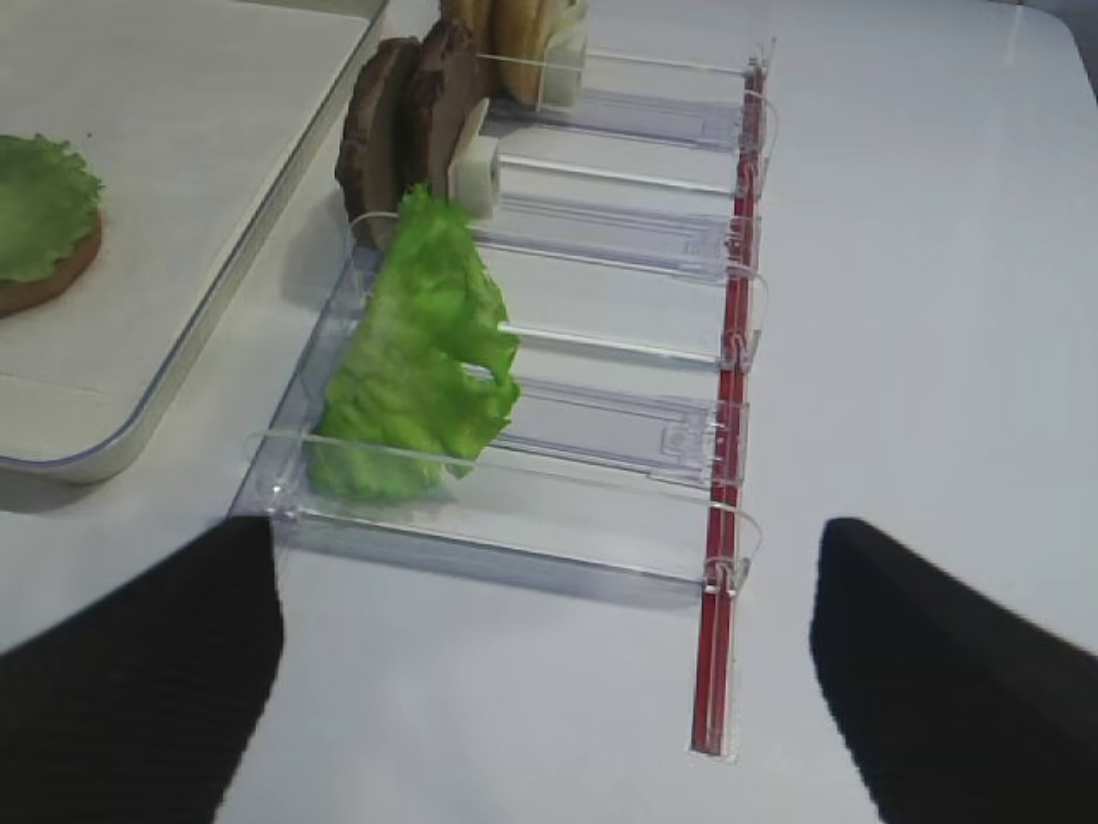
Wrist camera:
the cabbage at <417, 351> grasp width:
7 cm.
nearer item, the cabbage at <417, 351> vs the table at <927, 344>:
The cabbage.
